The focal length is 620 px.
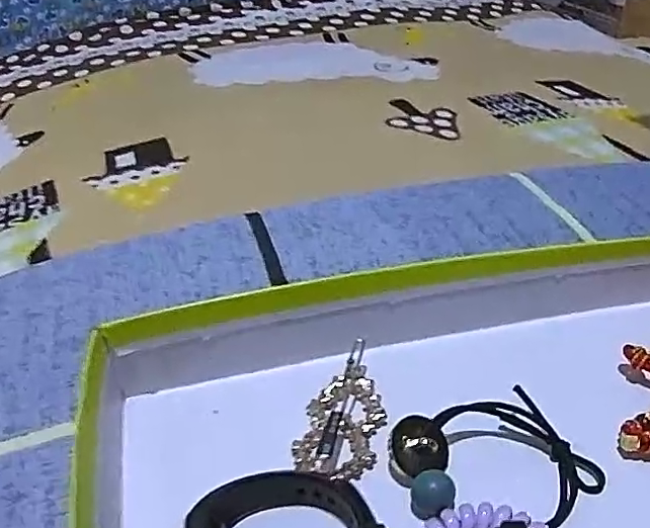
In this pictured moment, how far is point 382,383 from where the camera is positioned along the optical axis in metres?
0.221

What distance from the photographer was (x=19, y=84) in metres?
0.934

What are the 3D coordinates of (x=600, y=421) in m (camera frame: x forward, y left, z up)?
(0.199, -0.097, -0.054)

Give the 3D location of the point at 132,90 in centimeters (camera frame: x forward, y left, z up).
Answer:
(82.3, 27.3, 24.7)

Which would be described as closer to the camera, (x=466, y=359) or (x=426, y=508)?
(x=426, y=508)

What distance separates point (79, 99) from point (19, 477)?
72.9 cm

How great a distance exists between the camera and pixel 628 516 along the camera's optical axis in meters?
0.164

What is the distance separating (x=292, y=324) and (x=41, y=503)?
4.39 inches

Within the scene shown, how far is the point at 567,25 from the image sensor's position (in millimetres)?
1131

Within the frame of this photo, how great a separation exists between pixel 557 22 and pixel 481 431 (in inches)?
46.05

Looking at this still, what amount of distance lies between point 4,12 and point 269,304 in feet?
3.825

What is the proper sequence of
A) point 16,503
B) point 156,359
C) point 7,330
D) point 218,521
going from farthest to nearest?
point 7,330, point 156,359, point 16,503, point 218,521

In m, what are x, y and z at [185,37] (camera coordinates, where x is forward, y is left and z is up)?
(1.062, 0.260, 0.412)

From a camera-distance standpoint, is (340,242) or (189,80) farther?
(189,80)

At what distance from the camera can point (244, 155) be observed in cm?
59.3

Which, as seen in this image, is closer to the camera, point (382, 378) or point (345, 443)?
point (345, 443)

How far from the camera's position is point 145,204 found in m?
0.514

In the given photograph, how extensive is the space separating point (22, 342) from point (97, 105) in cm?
60.0

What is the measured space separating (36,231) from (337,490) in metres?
0.414

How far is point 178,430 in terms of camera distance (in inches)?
8.32

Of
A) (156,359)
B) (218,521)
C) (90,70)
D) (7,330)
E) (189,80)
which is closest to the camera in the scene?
(218,521)

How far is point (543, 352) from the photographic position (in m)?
0.231

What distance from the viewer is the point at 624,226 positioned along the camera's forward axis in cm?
31.2
